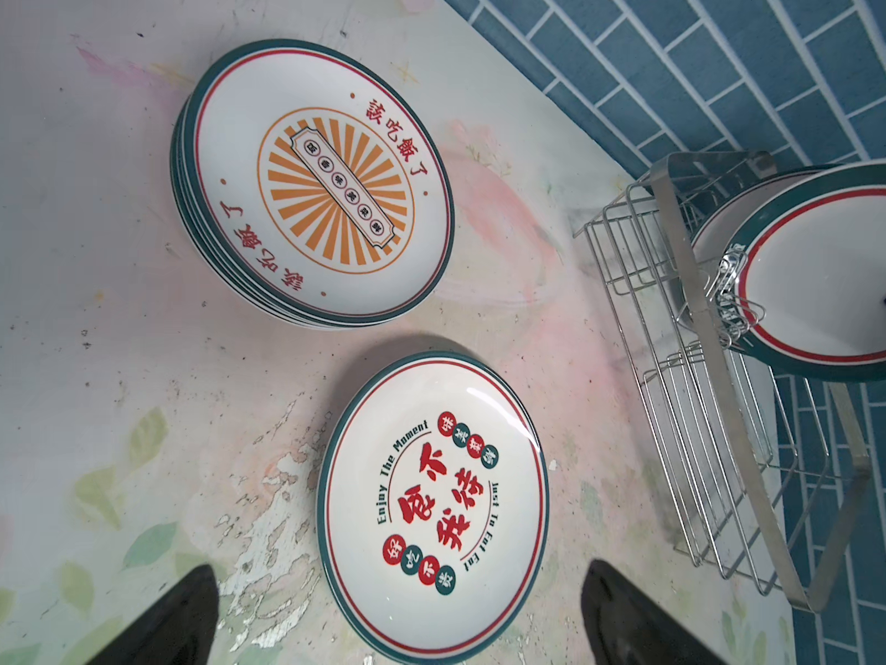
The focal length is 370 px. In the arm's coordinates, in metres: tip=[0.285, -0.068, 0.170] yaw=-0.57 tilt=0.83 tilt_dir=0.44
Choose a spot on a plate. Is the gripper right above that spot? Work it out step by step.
Plate: at (432, 502)
Spot straight below the gripper: (262, 502)
Error right in the picture ~ 0.124 m
Error up in the picture ~ -0.008 m
Picture right, in the arm's axes = (cos(yaw), sin(yaw)) = (cos(-0.57), sin(-0.57)) = (0.842, -0.540)
Picture up, in the arm's axes = (-sin(yaw), cos(yaw)) = (0.540, 0.842)
Move = error right * picture right + error up * picture up = 0.124 * (0.842, -0.540) + (-0.008) * (0.540, 0.842) = (0.100, -0.074) m
Goal = tip + move = (0.285, -0.068) + (0.100, -0.074) = (0.385, -0.142) m
Distance to move = sqrt(0.100**2 + (-0.074)**2) = 0.124 m
Lined up (within 0.02 m)? 0.124 >= 0.02, so no
